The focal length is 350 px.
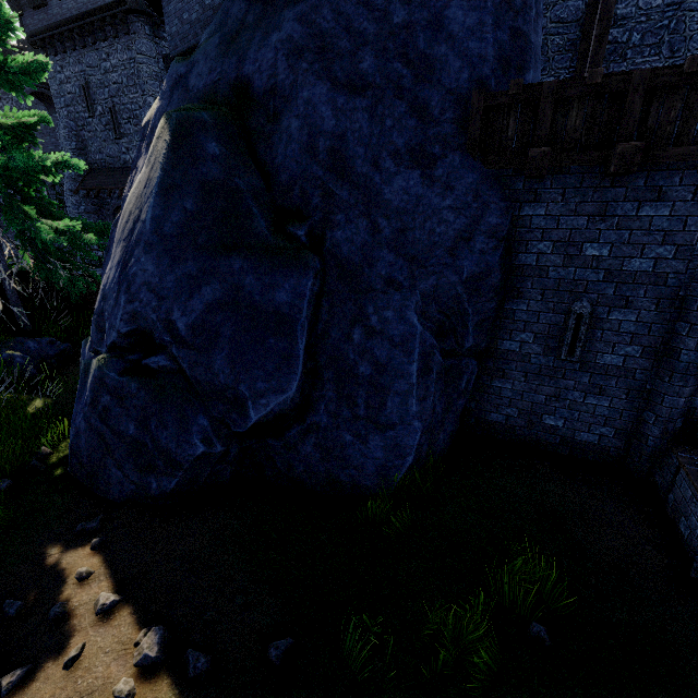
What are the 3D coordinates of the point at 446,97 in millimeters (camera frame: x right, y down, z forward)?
(1507, -3880, 5387)

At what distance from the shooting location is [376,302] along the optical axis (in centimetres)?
547

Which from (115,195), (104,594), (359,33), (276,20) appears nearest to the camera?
(104,594)

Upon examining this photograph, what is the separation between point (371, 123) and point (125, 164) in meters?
25.0

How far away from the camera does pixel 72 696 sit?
3.27 meters

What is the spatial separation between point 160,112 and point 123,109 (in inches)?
795

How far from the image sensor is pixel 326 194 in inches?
224

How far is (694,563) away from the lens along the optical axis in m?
4.21

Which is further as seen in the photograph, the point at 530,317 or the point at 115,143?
the point at 115,143

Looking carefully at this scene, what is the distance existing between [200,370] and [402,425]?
3205 millimetres

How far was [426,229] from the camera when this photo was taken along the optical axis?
5.43 metres

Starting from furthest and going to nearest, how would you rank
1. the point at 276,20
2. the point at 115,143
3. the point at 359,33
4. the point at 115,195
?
the point at 115,195, the point at 115,143, the point at 276,20, the point at 359,33

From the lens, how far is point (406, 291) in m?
5.46

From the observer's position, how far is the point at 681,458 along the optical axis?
5.07 metres

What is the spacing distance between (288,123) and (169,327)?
3.98m

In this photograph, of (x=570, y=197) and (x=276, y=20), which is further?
(x=276, y=20)

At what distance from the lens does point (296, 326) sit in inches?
210

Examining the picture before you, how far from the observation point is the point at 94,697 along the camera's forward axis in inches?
128

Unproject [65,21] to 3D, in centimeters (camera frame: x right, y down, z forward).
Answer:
(-1684, -1950, 2077)

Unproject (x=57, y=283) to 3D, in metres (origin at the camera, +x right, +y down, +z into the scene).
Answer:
(-7.83, -1.77, 9.37)

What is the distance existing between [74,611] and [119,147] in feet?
91.0

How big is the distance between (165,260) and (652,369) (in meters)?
7.68

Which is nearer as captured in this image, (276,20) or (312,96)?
(312,96)
